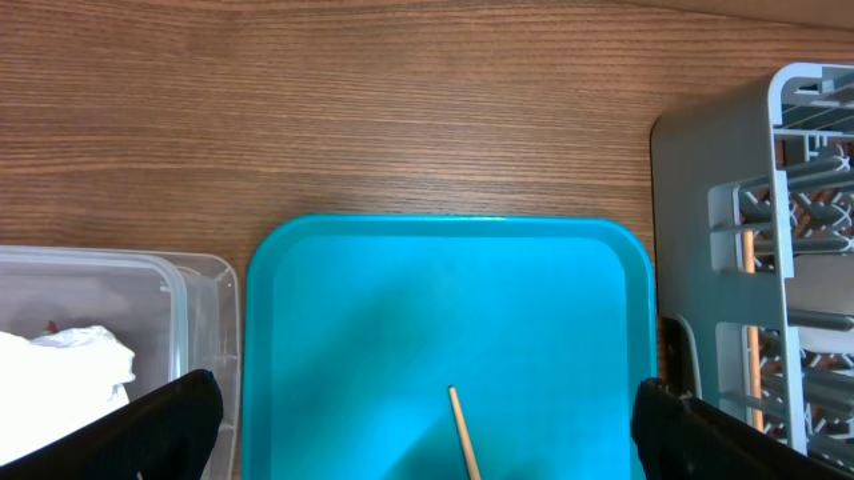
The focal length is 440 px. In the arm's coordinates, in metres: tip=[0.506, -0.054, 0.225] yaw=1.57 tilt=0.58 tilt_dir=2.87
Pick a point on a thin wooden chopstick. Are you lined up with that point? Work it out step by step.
Thin wooden chopstick: at (451, 388)
Where the gripper would land: (372, 315)
Gap right in the picture ≈ 0.059 m
Gap up in the picture ≈ -0.053 m
Picture right, in the arm's axes = (cos(yaw), sin(yaw)) = (cos(1.57), sin(1.57)) = (0.001, 1.000)
Picture up, in the arm's axes = (-sin(yaw), cos(yaw)) = (-1.000, 0.001)
Move = gap right × picture right + gap up × picture up = 0.059 × (0.001, 1.000) + (-0.053) × (-1.000, 0.001) = (0.053, 0.059) m
Target = tip + move = (0.506, -0.054) + (0.053, 0.059) = (0.559, 0.005) m
Length of the move = √(0.053² + 0.059²) = 0.079 m
Lined up (within 0.02 m)? 0.079 ≥ 0.02, so no
